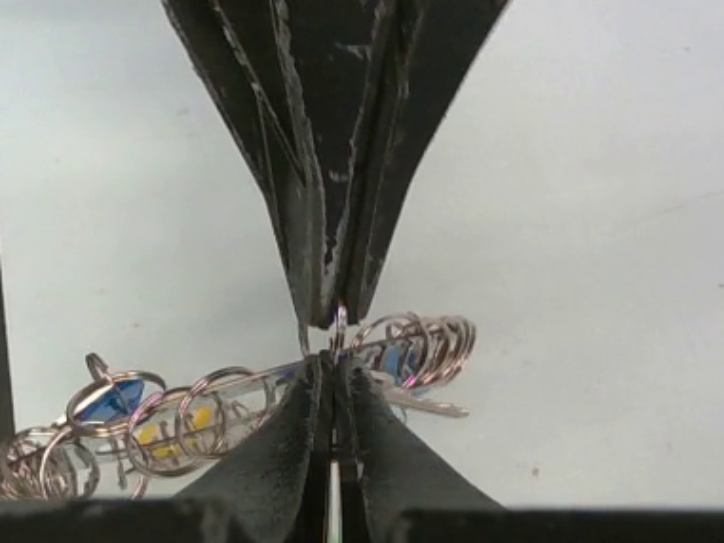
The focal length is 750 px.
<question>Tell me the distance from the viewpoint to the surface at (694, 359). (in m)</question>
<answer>The depth is 0.445 m.</answer>
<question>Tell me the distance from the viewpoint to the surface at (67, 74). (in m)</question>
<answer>The depth is 0.383 m.</answer>
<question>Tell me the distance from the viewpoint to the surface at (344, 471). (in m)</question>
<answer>The depth is 0.087 m.</answer>
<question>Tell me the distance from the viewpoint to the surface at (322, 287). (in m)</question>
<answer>The depth is 0.156 m.</answer>
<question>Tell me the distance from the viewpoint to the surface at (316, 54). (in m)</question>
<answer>The depth is 0.118 m.</answer>
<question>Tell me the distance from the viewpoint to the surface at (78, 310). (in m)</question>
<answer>The depth is 0.347 m.</answer>
